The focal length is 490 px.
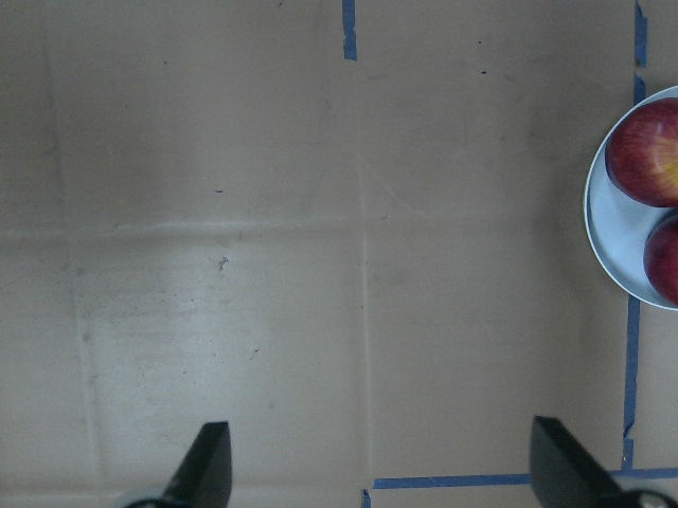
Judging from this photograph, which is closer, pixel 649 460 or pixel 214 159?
pixel 214 159

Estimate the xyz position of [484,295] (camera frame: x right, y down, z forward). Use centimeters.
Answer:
(12.3, 3.4, 42.1)

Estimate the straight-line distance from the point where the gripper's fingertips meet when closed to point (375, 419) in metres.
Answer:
0.291

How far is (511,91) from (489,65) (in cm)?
2.7

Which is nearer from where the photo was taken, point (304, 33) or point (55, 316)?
point (304, 33)

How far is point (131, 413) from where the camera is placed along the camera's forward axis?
440 millimetres

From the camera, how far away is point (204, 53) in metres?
0.399

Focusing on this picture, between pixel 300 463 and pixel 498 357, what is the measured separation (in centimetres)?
20.0

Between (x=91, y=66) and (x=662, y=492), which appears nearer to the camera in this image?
(x=91, y=66)

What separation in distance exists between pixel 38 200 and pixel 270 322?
22.3 centimetres

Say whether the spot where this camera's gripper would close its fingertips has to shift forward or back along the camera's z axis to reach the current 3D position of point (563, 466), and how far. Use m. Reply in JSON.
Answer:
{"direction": "back", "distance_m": 0.037}

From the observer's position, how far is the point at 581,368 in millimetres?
428

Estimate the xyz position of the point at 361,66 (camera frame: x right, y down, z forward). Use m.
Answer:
(0.017, -0.154, 0.398)

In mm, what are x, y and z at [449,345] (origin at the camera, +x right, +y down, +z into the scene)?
(95, 78, 427)

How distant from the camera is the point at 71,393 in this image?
43.9 cm

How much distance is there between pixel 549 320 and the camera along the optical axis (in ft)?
1.387

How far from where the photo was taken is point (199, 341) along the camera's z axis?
431 mm

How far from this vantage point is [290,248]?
0.418 meters

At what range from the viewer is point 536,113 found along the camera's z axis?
15.77 inches

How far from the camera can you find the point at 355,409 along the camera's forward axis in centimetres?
43.6

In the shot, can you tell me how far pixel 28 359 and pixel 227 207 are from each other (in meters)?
0.226

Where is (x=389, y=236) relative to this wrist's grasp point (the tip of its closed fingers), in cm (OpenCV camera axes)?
(2.9, -7.4, 25.5)

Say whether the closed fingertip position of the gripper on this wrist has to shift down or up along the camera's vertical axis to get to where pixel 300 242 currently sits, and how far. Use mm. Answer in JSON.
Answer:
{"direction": "up", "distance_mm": 69}

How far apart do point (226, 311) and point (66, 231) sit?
0.152 meters

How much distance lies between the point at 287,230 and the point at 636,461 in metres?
0.372
